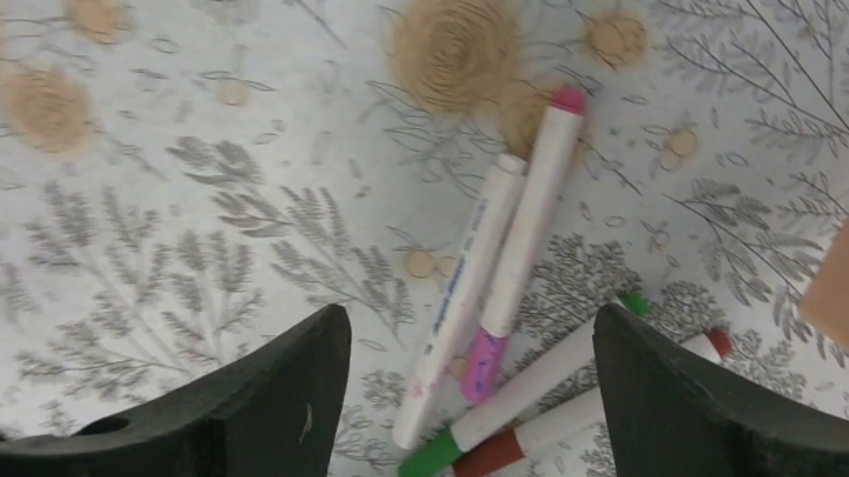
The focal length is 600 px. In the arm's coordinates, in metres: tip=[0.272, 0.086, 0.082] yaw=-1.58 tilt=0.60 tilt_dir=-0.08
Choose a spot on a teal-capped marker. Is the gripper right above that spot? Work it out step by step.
Teal-capped marker: at (572, 353)
Spot straight below the gripper: (464, 236)
Error right in the picture ≈ 0.042 m
Error up in the picture ≈ -0.048 m
Picture right, in the arm's axes = (cos(yaw), sin(yaw)) = (cos(-1.58), sin(-1.58)) = (-0.009, -1.000)
Picture up, in the arm's axes = (-sin(yaw), cos(yaw)) = (1.000, -0.009)
Move = error right × picture right + error up × picture up = 0.042 × (-0.009, -1.000) + (-0.048) × (1.000, -0.009) = (-0.048, -0.042) m
Target = tip + move = (0.272, 0.086) + (-0.048, -0.042) = (0.224, 0.044) m
Length of the move = √((-0.048)² + (-0.042)²) = 0.064 m
Lined up (within 0.02 m)? 0.064 ≥ 0.02, so no
